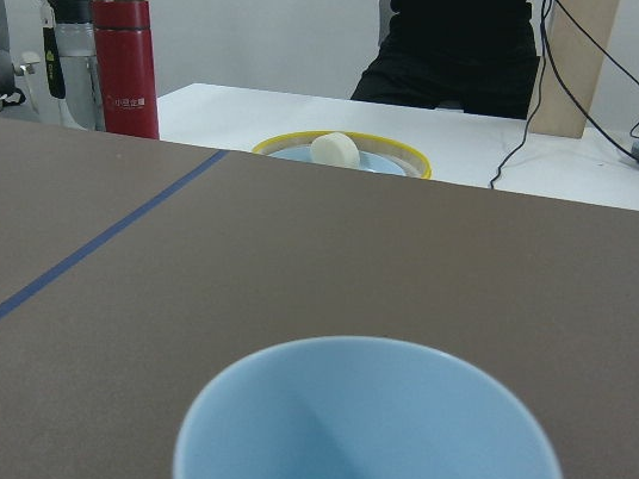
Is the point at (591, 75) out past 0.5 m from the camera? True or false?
True.

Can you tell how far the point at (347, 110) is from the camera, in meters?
~1.116 m.

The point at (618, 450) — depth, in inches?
~9.4 in.

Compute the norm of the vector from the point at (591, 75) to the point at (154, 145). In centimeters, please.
~77.5 cm.

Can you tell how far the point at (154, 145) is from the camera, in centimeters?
~55.5 cm.

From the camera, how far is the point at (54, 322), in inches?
~11.7 in.

